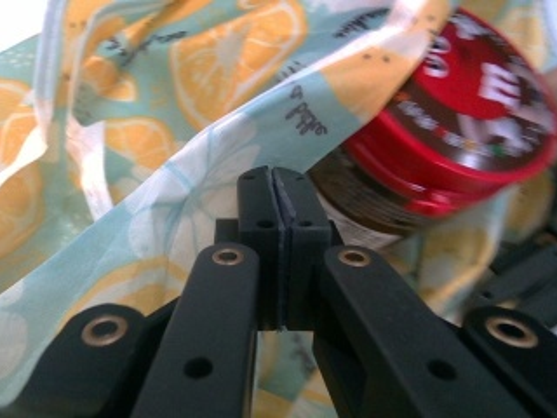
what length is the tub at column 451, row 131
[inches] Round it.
about 3 inches
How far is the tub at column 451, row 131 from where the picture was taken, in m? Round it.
about 0.09 metres
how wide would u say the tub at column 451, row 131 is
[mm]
about 35 millimetres
